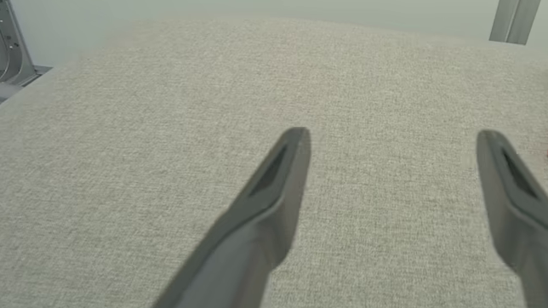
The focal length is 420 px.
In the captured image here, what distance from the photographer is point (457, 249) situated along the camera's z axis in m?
0.216

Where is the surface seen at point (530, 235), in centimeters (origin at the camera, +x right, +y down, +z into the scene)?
(4.6, 1.5, 6.8)

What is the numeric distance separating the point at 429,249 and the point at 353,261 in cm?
4.2

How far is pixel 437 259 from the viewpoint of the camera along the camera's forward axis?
0.215m

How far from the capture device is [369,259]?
220mm

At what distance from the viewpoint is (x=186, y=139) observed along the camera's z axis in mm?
308

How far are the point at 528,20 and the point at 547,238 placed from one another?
0.792m

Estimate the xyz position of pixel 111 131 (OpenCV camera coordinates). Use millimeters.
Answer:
(-111, -17, 326)

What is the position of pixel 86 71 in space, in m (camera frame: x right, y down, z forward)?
(-0.161, -0.075, 0.408)

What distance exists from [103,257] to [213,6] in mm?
689

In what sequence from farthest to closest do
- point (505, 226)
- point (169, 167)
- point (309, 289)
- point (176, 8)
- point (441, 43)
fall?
point (176, 8) > point (441, 43) > point (169, 167) > point (309, 289) > point (505, 226)

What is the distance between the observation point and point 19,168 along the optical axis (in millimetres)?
306

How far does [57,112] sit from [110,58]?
0.093 meters

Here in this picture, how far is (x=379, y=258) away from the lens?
22.0 centimetres

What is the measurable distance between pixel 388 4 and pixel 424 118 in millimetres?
513

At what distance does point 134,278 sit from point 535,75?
370mm

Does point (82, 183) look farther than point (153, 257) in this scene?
Yes

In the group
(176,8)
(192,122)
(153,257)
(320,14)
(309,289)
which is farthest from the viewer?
(176,8)

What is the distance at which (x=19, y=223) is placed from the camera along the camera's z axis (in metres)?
0.267

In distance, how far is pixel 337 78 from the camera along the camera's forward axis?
1.176 ft

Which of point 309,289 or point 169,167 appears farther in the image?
point 169,167

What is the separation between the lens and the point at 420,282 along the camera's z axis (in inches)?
8.17

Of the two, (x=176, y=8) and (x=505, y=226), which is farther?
(x=176, y=8)
